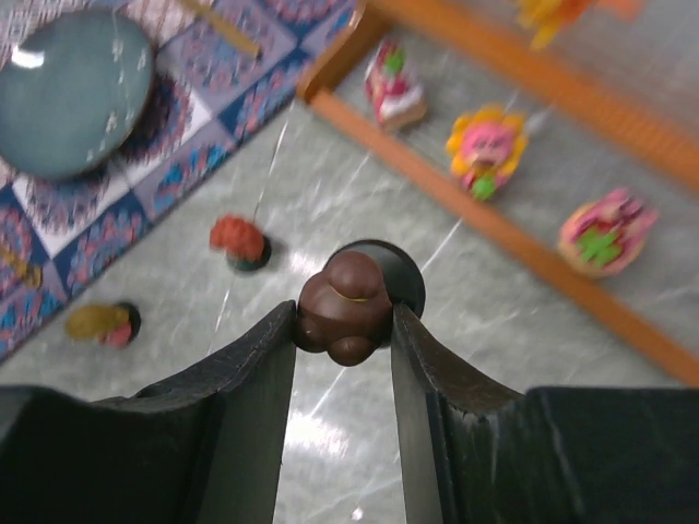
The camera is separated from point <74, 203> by 46 cm.
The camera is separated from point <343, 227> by 40 cm.
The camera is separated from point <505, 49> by 23 cm.
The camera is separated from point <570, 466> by 3 cm.
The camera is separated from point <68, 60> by 50 cm.
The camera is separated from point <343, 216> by 40 cm.
